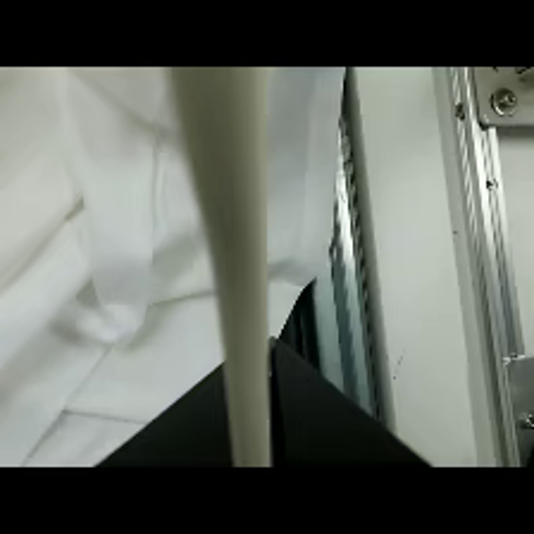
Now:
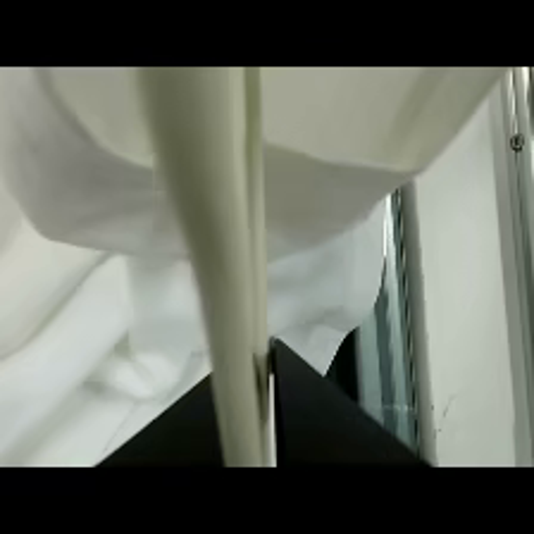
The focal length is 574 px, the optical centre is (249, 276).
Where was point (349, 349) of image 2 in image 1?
[307, 303]
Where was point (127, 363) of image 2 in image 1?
[91, 311]
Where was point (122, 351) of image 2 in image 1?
[85, 299]
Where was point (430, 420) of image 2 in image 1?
[385, 370]
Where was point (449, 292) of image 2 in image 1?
[400, 249]
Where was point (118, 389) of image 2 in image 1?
[85, 335]
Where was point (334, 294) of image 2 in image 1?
[287, 249]
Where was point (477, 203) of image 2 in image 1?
[425, 167]
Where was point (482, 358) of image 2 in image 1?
[435, 312]
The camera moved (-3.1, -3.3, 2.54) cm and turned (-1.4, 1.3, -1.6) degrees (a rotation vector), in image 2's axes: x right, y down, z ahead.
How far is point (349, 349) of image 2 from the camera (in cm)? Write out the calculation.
Match in image 1: (307, 303)
Lens distortion: small
Without the rotation = (307, 303) rotated by (1.4, -1.3, 1.6) degrees = (293, 290)
Disparity in y = 290 − 349 = -59 px
Pixels from centre = 290 − 276 = 14 px
Depth = (focal length × move down − pixels from centre × move ahead) / disparity = (574 × (-3.3) − 14 × 2.54) / (-59) = (-1894.2 − 35.56) / (-59) = -1929.76 / (-59) = 32.7 cm
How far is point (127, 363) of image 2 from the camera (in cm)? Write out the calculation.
Match in image 1: (91, 311)
Lens distortion: small
Without the rotation = (91, 311) rotated by (1.4, -1.3, 1.6) degrees = (76, 292)
Disparity in y = 292 − 363 = -71 px
Pixels from centre = 292 − 276 = 16 px
Depth = (focal length × move down − pixels from centre × move ahead) / disparity = (574 × (-3.3) − 16 × 2.54) / (-71) = (-1894.2 − 40.64) / (-71) = -1934.84 / (-71) = 27.3 cm
